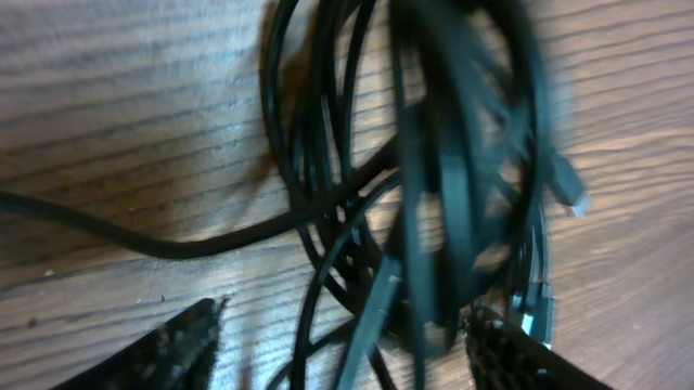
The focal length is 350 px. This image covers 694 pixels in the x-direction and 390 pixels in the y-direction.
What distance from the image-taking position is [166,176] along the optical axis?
0.115 meters

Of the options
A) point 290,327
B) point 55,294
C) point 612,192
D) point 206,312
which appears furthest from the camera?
point 612,192

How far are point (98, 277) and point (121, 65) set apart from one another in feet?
0.219

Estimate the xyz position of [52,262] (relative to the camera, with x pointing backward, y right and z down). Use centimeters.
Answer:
(-10.6, -9.0, 2.0)

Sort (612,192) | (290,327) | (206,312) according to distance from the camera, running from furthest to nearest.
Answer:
(612,192) > (290,327) > (206,312)

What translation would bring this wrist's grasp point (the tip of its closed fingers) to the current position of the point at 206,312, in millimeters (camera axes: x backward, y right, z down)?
(8, -34, -5)

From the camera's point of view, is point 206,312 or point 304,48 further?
point 304,48

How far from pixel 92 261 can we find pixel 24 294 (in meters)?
0.019

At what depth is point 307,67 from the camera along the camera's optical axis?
129 mm

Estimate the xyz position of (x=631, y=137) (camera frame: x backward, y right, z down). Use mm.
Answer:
(-219, 178, -37)

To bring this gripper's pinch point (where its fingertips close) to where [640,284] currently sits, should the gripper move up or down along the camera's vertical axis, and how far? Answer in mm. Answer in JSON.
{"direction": "down", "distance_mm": 30}

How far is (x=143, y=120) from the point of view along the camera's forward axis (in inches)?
4.34

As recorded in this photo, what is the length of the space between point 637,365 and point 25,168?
0.379 m

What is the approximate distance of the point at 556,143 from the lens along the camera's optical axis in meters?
0.191

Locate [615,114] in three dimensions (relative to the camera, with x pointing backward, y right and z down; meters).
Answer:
(-0.209, 0.160, -0.049)

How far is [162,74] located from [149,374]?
0.289 ft

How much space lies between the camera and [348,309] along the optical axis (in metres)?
0.150

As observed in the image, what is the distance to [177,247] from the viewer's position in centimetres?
11.9

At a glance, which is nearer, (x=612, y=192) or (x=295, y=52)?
(x=295, y=52)

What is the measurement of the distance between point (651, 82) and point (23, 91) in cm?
30.8

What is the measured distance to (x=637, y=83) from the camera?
0.698 ft

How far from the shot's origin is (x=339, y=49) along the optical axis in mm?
133

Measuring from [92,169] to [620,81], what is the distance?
0.871 feet

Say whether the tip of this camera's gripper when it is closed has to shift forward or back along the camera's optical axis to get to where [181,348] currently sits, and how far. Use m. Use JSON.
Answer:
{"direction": "back", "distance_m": 0.021}

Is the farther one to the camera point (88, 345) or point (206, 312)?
point (88, 345)

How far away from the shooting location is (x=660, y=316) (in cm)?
27.0

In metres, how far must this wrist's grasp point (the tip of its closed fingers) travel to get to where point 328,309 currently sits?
0.055
